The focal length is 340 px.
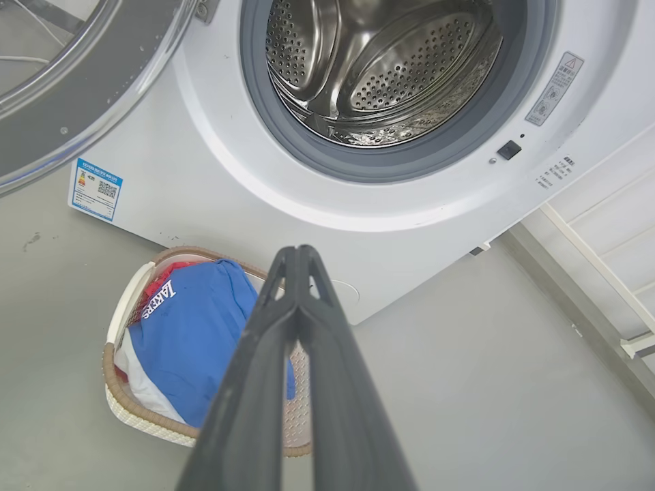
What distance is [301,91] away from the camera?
77.6 centimetres

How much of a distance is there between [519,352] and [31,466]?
1281 mm

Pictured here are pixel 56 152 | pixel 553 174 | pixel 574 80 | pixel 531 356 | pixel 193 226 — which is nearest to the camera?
pixel 56 152

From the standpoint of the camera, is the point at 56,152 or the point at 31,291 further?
the point at 31,291

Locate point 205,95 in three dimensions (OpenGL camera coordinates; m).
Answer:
(-0.156, 0.192, -0.409)

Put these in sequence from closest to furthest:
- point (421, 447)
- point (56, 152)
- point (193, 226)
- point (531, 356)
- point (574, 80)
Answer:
point (56, 152) → point (574, 80) → point (193, 226) → point (421, 447) → point (531, 356)

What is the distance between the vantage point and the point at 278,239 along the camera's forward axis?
22.15 inches

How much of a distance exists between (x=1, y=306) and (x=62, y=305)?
0.074m

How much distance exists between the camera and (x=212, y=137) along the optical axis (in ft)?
1.457

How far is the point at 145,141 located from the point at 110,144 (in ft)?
0.183

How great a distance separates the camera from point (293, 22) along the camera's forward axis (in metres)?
0.672

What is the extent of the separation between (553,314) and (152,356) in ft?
5.393

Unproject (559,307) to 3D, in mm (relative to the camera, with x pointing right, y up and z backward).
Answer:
(1070, -289, -1605)

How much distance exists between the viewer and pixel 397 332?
0.872m

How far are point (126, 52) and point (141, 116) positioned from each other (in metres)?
0.201

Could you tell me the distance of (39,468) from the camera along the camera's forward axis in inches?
14.18

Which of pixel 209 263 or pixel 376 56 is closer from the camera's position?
pixel 209 263

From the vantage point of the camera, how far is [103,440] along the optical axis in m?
0.413

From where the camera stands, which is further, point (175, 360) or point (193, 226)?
point (193, 226)

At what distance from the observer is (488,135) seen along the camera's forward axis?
44.3 cm

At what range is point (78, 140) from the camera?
22.9 centimetres

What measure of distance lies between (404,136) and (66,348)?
0.573 metres

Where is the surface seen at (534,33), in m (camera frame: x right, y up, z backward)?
(0.221, 0.227, -0.356)
